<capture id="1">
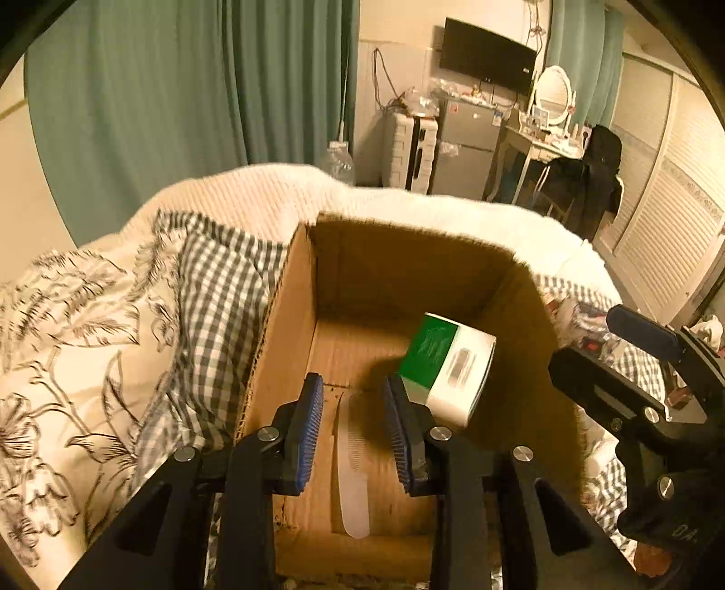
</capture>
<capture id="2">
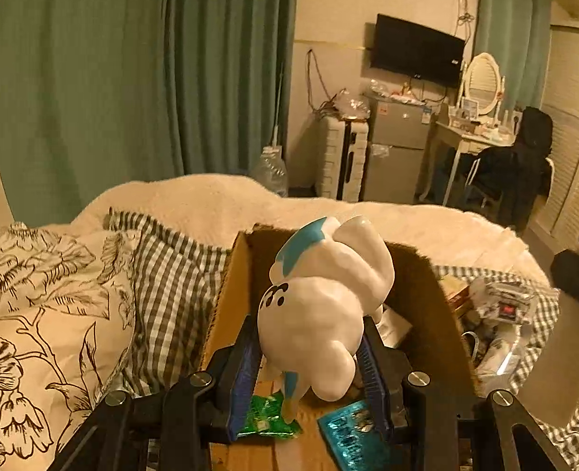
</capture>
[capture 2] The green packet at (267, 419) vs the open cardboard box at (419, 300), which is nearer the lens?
the green packet
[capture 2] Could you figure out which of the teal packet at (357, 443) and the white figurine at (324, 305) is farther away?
the teal packet
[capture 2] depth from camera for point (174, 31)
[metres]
1.602 m
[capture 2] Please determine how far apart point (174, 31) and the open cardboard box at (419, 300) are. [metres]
2.242 m
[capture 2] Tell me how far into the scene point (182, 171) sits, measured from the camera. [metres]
2.179 m
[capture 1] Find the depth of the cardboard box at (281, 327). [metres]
0.199 m
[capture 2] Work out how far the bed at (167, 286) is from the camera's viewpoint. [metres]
0.388 m
